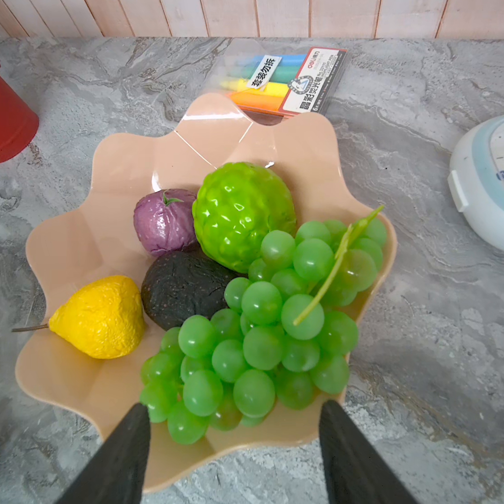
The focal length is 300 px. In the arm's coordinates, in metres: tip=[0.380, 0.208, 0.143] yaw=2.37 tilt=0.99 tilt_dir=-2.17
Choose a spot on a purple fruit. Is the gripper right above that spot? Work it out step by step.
Purple fruit: pixel (164, 220)
Spot straight below the gripper: (252, 419)
Offset right in the image ~ -0.066 m
Offset up in the image ~ 0.121 m
Image right, in the arm's axes = (cos(yaw), sin(yaw)) = (cos(2.37), sin(2.37)) = (-0.717, 0.697)
Image up, in the arm's axes = (-sin(yaw), cos(yaw)) = (-0.697, -0.717)
Move = offset right * image right + offset up * image up = -0.066 * (-0.717, 0.697) + 0.121 * (-0.697, -0.717) = (-0.037, -0.133) m
New position = tip + move = (0.380, 0.208) + (-0.037, -0.133) = (0.343, 0.075) m
Length of the move = sqrt((-0.037)**2 + (-0.133)**2) = 0.138 m
Lined up (within 0.02 m)? 0.138 >= 0.02, so no
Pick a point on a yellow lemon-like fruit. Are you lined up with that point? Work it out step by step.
Yellow lemon-like fruit: pixel (102, 318)
Spot straight below the gripper: (252, 419)
Offset right in the image ~ -0.097 m
Offset up in the image ~ 0.052 m
Image right, in the arm's axes = (cos(yaw), sin(yaw)) = (cos(2.37), sin(2.37)) = (-0.717, 0.697)
Image up, in the arm's axes = (-sin(yaw), cos(yaw)) = (-0.697, -0.717)
Move = offset right * image right + offset up * image up = -0.097 * (-0.717, 0.697) + 0.052 * (-0.697, -0.717) = (0.033, -0.105) m
New position = tip + move = (0.380, 0.208) + (0.033, -0.105) = (0.413, 0.103) m
Length of the move = sqrt(0.033**2 + (-0.105)**2) = 0.110 m
Lined up (within 0.02 m)? 0.110 >= 0.02, so no
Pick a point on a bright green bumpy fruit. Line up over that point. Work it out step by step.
Bright green bumpy fruit: pixel (242, 212)
Spot straight below the gripper: (252, 419)
Offset right in the image ~ -0.004 m
Offset up in the image ~ 0.106 m
Image right, in the arm's axes = (cos(yaw), sin(yaw)) = (cos(2.37), sin(2.37)) = (-0.717, 0.697)
Image up, in the arm's axes = (-sin(yaw), cos(yaw)) = (-0.697, -0.717)
Move = offset right * image right + offset up * image up = -0.004 * (-0.717, 0.697) + 0.106 * (-0.697, -0.717) = (-0.071, -0.079) m
New position = tip + move = (0.380, 0.208) + (-0.071, -0.079) = (0.309, 0.129) m
Length of the move = sqrt((-0.071)**2 + (-0.079)**2) = 0.106 m
Already lined up (within 0.02 m)? 0.106 >= 0.02, so no
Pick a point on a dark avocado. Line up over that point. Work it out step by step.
Dark avocado: pixel (183, 288)
Spot straight below the gripper: (252, 419)
Offset right in the image ~ -0.048 m
Offset up in the image ~ 0.071 m
Image right, in the arm's axes = (cos(yaw), sin(yaw)) = (cos(2.37), sin(2.37)) = (-0.717, 0.697)
Image up, in the arm's axes = (-sin(yaw), cos(yaw)) = (-0.697, -0.717)
Move = offset right * image right + offset up * image up = -0.048 * (-0.717, 0.697) + 0.071 * (-0.697, -0.717) = (-0.015, -0.084) m
New position = tip + move = (0.380, 0.208) + (-0.015, -0.084) = (0.365, 0.124) m
Length of the move = sqrt((-0.015)**2 + (-0.084)**2) = 0.085 m
Already lined up (within 0.02 m)? 0.085 >= 0.02, so no
